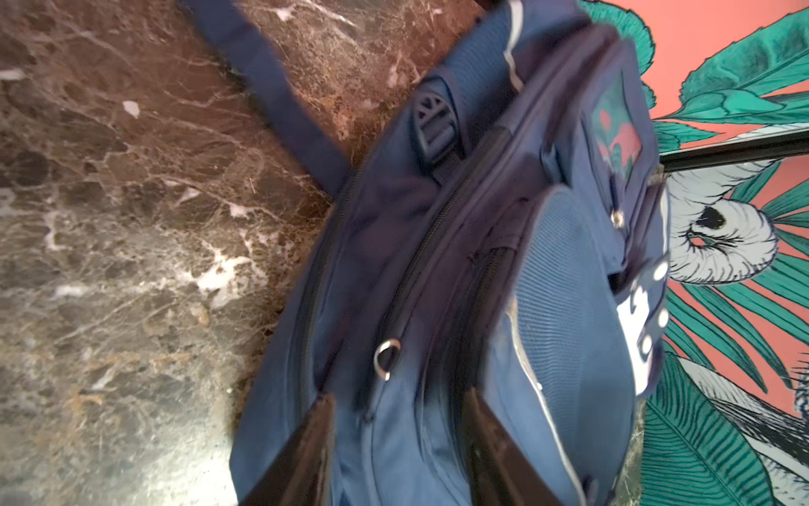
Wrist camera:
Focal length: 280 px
Question: Tell me the horizontal and vertical moves to align the end effector with the bag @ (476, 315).
[A] right 35 mm, then up 7 mm
[B] left 35 mm, then up 7 mm
Answer: A

Question: The navy strap is how far from the camera?
[A] 71 mm
[B] 152 mm
[C] 326 mm
Answer: B

Question: find the forward offset of the bag from the fingertips along the gripper's pointing direction
[A] 101 mm
[B] 60 mm
[C] 36 mm
Answer: C

Question: How much should the claw move across and up or down to aim at the navy strap?
[A] right 87 mm, then down 114 mm
[B] left 87 mm, then down 114 mm
[C] left 87 mm, then up 114 mm
[D] right 87 mm, then up 114 mm
Answer: C

